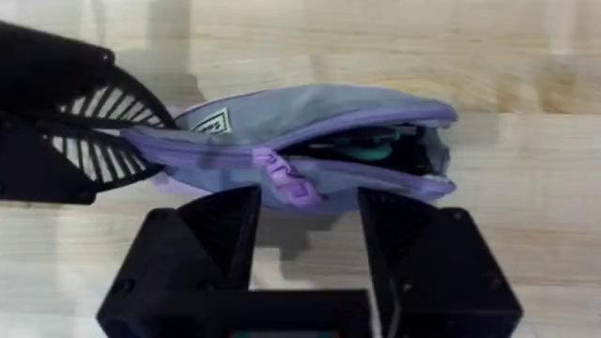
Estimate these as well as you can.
[request] What's the distance to pixel (92,221) from the camera position?
[reply] In this image, the depth of pixel (92,221) is roughly 29.5 cm.
[request] Tell me the distance from the camera to pixel (302,278).
[reply] From the lens, pixel (302,278) is about 28.6 cm away.
[request] Work out whether pixel (254,283) or pixel (200,105) is the more distant one.
[reply] In this photo, of pixel (254,283) and pixel (200,105), the more distant one is pixel (254,283).
[request] For the log: distance between pixel (164,151) and pixel (254,283)?
[reply] Pixel (164,151) and pixel (254,283) sit about 13.8 cm from each other.
[request] So how far away from us is pixel (95,84) in this picture?
[reply] Pixel (95,84) sits 18.7 cm from the camera.
